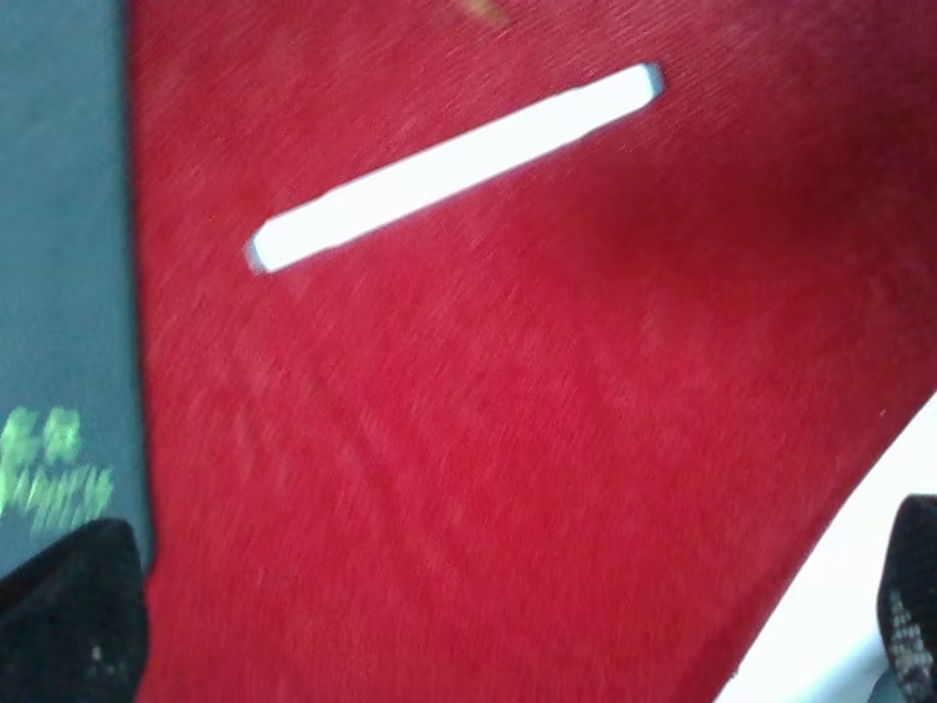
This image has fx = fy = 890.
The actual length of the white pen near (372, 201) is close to 0.162 m.
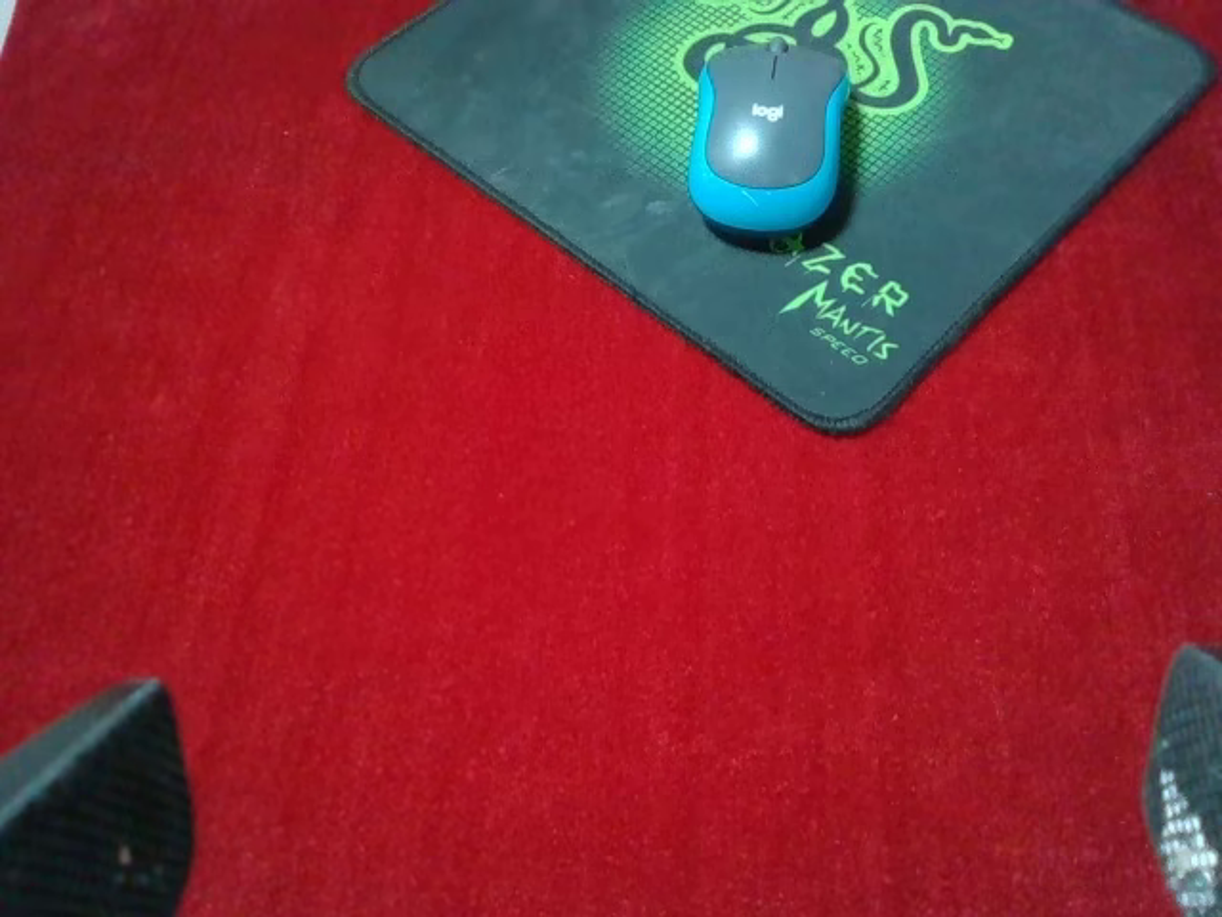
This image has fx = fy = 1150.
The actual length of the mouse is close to 0.078 m.
